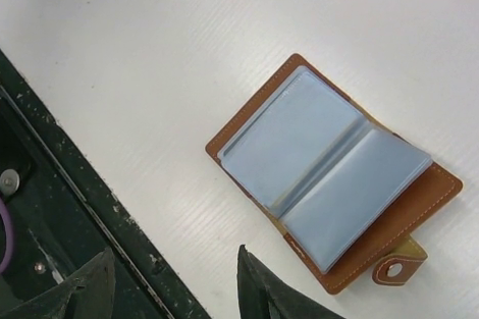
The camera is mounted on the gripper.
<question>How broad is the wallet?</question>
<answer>Around 0.101 m</answer>
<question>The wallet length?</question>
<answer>Around 0.170 m</answer>
